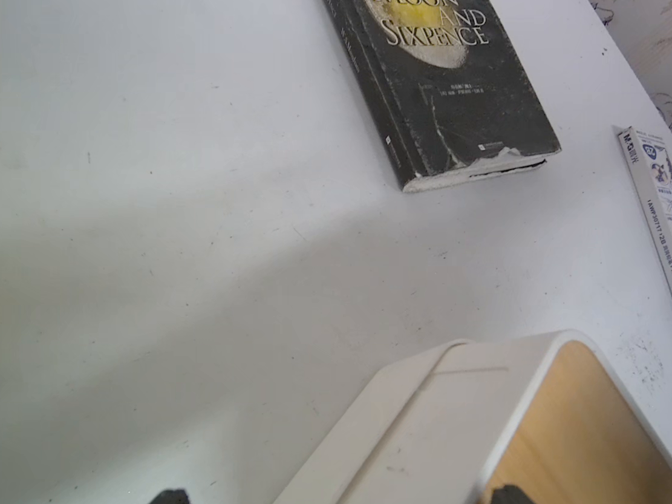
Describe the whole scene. A scuffed white surface fills most of the view, with a worn black book near the top and a slim printed box at the right edge. At the bottom right is a white object with rounded corners and a wood-colored face. A soft shadow falls across the surface, and small dark gripper tips show at the bottom edge.
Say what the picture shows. A worn dark book, a white object with a wood-look panel and a narrow printed box are on a white surface.
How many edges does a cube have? Twelve
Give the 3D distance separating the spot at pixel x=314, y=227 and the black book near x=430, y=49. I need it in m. around 0.17 meters
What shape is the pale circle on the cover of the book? Round, like a moon
